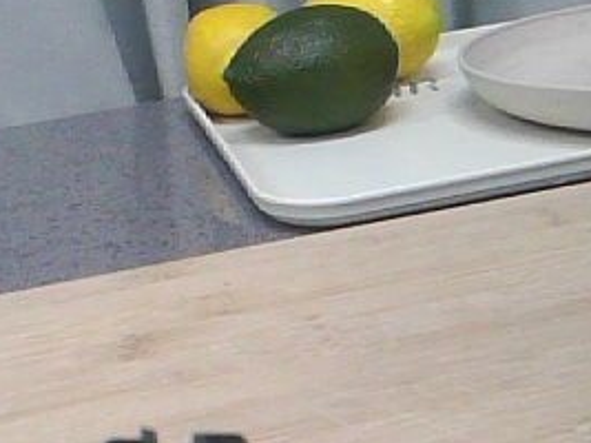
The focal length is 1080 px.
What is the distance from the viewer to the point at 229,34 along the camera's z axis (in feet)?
1.946

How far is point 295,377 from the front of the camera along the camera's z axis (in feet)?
0.987

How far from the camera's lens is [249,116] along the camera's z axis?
2.015ft

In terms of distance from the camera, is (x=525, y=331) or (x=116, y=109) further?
(x=116, y=109)

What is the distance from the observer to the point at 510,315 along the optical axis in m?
0.326

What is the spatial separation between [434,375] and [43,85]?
17.40 inches

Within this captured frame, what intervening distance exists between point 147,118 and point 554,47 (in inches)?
9.40

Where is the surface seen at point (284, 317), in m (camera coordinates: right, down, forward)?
(-0.003, 0.030, 0.338)

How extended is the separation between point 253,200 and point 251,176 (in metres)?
0.050

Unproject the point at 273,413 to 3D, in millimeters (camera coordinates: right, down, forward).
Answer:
(-6, 50, 284)

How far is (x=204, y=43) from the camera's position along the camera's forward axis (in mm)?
601

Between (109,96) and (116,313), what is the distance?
0.358 meters

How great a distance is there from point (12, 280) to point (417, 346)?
0.625 feet

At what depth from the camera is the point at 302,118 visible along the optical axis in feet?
1.792

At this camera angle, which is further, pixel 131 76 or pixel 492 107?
pixel 131 76

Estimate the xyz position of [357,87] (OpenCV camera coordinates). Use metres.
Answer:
(0.030, -0.066, 0.544)

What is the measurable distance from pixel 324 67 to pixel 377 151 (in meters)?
0.049

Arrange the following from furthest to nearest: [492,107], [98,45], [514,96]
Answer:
[98,45] > [492,107] > [514,96]

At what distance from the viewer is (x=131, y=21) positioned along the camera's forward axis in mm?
691

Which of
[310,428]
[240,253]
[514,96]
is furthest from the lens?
[514,96]

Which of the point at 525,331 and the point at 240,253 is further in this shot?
the point at 240,253

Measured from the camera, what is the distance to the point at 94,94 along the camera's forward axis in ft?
2.242

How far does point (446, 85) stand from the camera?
0.639 meters
